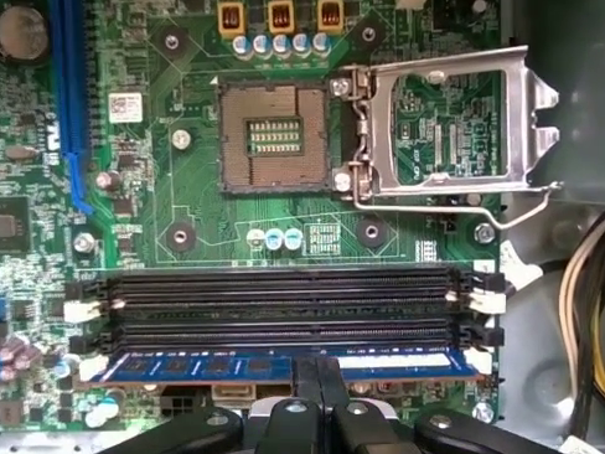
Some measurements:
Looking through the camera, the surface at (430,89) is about 18.8 centimeters away.
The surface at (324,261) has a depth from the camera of 19.4 centimeters.
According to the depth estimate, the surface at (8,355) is 18.4 centimeters from the camera.
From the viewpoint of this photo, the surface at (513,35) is 19.3 centimeters away.
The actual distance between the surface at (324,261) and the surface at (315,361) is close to 4.5 centimeters.
